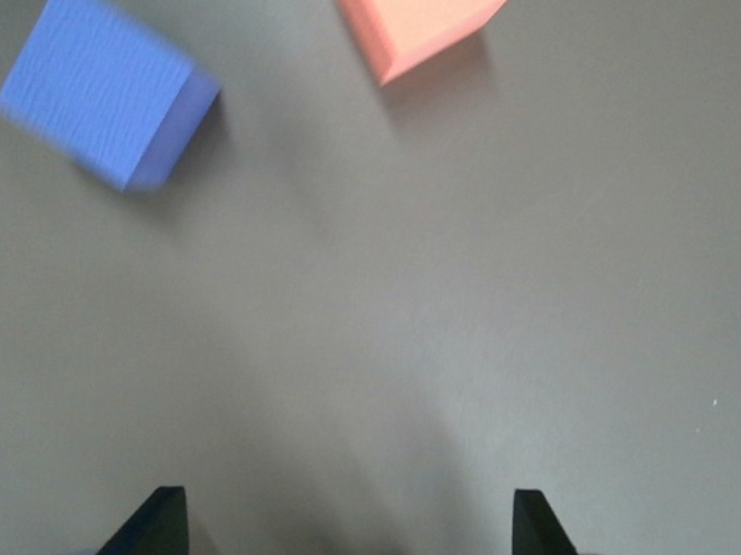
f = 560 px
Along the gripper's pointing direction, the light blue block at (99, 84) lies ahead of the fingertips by 80 mm.
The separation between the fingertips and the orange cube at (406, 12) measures 205 mm.
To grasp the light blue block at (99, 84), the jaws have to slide left.
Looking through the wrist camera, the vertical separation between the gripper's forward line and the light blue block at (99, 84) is 151 mm up.
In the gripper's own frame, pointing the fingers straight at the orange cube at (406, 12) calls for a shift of 20 mm right and 184 mm up.
